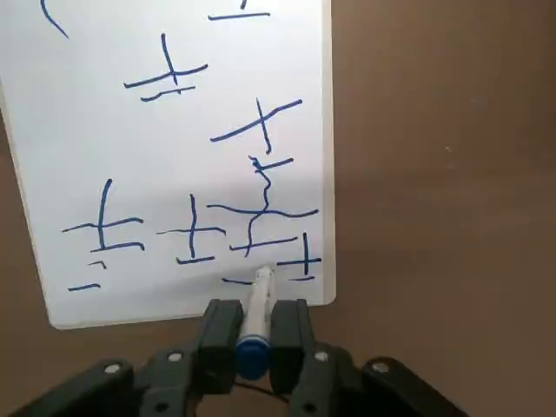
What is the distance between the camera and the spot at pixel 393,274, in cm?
28 centimetres

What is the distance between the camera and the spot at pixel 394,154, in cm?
25 centimetres

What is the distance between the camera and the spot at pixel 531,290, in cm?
29 centimetres

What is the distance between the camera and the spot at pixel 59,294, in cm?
25 centimetres

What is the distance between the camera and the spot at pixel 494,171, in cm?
27 centimetres

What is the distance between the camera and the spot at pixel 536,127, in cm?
26 centimetres

